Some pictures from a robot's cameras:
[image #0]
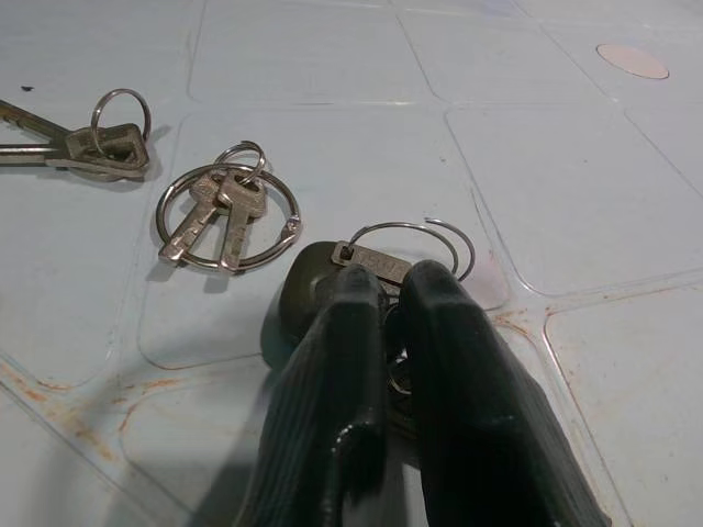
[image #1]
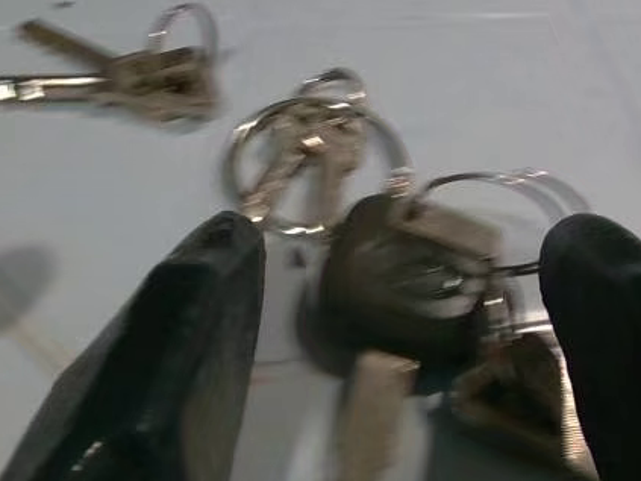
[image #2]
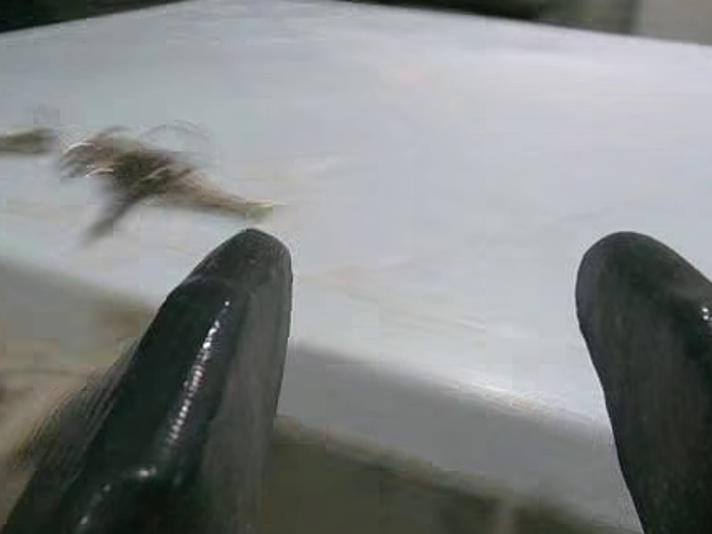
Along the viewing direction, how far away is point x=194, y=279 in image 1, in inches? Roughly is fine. 3
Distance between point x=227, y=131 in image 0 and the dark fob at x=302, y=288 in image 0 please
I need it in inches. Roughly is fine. 3
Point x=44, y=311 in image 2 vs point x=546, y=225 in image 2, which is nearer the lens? point x=44, y=311 in image 2
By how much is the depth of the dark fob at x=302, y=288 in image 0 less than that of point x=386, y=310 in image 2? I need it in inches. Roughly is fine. 5
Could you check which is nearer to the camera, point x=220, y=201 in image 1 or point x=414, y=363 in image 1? point x=414, y=363 in image 1
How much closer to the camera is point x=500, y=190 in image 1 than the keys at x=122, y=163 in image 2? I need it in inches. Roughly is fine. 9
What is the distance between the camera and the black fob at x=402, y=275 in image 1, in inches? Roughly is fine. 4
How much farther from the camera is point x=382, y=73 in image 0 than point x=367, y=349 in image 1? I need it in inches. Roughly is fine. 4
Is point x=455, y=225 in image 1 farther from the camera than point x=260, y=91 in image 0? No.
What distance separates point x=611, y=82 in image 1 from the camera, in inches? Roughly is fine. 7
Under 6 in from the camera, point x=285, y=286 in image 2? Yes.
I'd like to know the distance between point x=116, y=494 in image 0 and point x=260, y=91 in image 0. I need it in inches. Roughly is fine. 6
